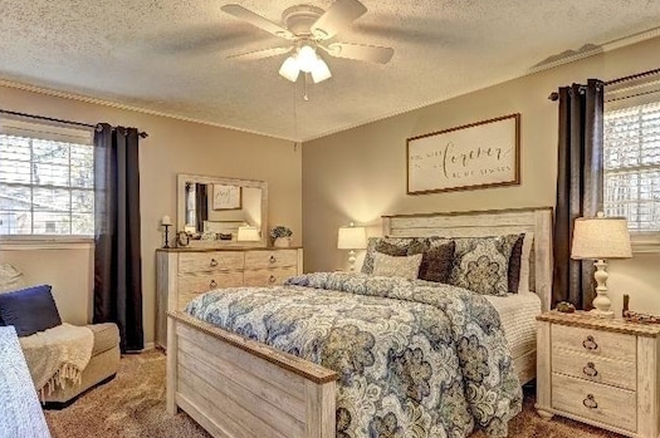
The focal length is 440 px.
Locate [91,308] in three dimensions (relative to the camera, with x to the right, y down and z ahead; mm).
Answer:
(-2221, 835, 4157)

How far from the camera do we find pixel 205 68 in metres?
3.41

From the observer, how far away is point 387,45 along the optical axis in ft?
9.78

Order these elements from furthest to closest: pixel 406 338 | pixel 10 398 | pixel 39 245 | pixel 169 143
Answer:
pixel 169 143
pixel 39 245
pixel 406 338
pixel 10 398

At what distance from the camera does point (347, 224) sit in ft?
16.6

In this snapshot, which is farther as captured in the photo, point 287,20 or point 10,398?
point 287,20

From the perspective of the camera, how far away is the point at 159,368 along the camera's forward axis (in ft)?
12.4

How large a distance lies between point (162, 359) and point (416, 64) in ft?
11.0

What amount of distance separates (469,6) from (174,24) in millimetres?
1719

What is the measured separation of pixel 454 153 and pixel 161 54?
2.48 m

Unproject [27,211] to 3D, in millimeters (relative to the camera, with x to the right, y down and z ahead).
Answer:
(-2607, -61, 3899)

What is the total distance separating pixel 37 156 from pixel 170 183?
1151 millimetres

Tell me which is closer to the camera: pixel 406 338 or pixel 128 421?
pixel 406 338

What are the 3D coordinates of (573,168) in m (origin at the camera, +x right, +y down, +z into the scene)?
(1.65, -0.34, 2.93)

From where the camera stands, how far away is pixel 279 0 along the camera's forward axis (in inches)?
95.2

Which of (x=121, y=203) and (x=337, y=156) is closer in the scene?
(x=121, y=203)

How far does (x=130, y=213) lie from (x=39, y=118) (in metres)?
1.07

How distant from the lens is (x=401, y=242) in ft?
12.0

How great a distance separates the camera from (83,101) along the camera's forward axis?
4.17 meters

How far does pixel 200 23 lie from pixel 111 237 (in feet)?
7.69

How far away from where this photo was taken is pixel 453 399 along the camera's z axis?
2059 mm

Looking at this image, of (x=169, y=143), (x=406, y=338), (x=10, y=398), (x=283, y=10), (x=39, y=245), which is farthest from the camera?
(x=169, y=143)

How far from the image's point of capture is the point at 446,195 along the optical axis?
13.1ft
